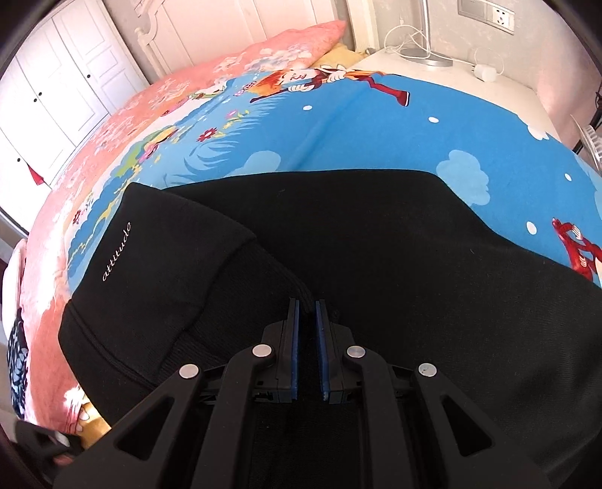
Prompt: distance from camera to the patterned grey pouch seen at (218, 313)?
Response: patterned grey pouch not visible

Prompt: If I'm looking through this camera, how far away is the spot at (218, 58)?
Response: 69.4 centimetres

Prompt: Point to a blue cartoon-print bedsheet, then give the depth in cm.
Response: (376, 124), 21.7 centimetres

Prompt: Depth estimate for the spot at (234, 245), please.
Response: 13.0 centimetres

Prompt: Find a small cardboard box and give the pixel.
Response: no small cardboard box visible

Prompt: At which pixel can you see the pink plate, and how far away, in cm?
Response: not in this picture

